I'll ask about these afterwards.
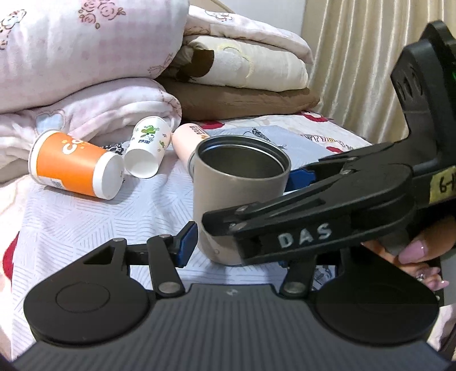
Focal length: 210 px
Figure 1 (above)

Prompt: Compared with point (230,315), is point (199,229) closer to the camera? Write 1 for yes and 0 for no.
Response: 0

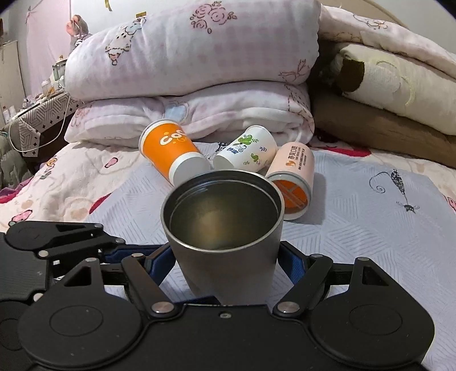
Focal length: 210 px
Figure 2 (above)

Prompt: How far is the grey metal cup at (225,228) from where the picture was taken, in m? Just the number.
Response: 0.14

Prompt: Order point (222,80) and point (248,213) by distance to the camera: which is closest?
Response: point (248,213)

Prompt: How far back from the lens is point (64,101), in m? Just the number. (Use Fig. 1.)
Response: 0.28

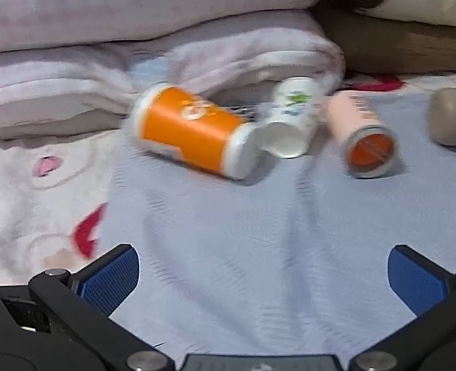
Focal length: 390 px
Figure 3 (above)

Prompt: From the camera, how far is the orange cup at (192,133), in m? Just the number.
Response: 0.40

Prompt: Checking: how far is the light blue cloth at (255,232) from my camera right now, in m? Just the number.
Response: 0.36

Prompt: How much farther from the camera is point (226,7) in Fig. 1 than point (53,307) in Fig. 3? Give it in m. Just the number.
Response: 0.71

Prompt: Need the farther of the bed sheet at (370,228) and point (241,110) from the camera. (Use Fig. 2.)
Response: point (241,110)

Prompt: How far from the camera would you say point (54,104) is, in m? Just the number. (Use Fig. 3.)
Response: 0.47

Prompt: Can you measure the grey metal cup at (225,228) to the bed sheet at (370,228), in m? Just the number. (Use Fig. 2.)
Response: 0.20

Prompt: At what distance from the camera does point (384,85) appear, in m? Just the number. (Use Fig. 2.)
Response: 0.31

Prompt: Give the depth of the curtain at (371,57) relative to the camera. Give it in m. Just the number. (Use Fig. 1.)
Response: 0.82

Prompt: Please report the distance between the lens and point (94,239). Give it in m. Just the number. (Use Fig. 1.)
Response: 0.19

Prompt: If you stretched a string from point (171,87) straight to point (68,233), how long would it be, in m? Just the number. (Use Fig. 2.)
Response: 0.36

